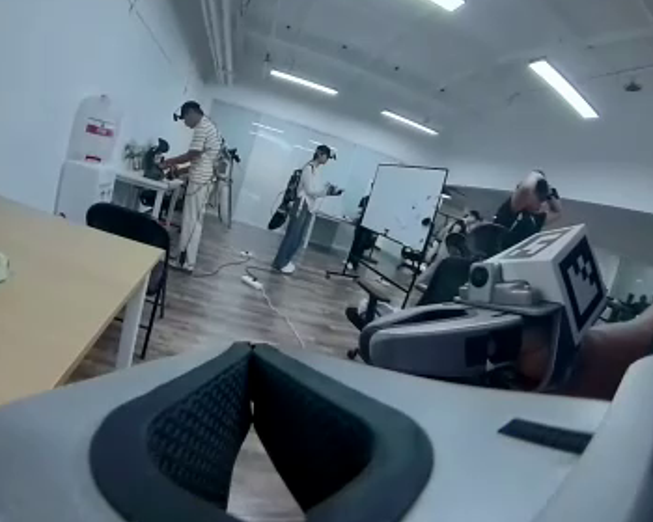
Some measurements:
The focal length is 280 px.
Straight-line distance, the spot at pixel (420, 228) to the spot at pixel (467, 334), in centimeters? 316.3 cm.
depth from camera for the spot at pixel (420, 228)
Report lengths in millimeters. 3175 mm.
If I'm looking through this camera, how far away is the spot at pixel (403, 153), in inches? 217.2 in.
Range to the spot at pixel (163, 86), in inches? 104.0 in.
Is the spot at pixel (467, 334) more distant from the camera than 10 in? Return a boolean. False
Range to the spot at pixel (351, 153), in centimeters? 525.0 cm.
